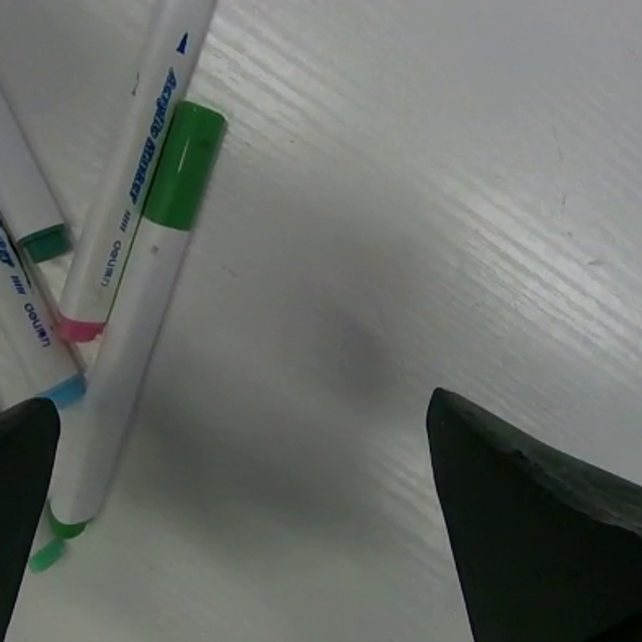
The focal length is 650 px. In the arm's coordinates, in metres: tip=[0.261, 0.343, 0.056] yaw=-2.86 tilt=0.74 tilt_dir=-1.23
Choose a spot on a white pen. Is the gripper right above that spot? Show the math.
White pen: pixel (182, 15)
Where the gripper would land: (249, 383)
Offset right in the image ≈ -0.014 m
Offset up in the image ≈ 0.092 m
Image right, in the arm's axes = (cos(yaw), sin(yaw)) = (cos(-2.86), sin(-2.86)) = (-0.961, -0.278)
Image up, in the arm's axes = (-sin(yaw), cos(yaw)) = (0.278, -0.961)
Move = offset right * image right + offset up * image up = -0.014 * (-0.961, -0.278) + 0.092 * (0.278, -0.961) = (0.039, -0.085) m
Goal = tip + move = (0.261, 0.343) + (0.039, -0.085) = (0.300, 0.258) m
Length of the move = sqrt(0.039^2 + (-0.085)^2) = 0.094 m
Lined up (within 0.02 m)? 0.094 >= 0.02, so no
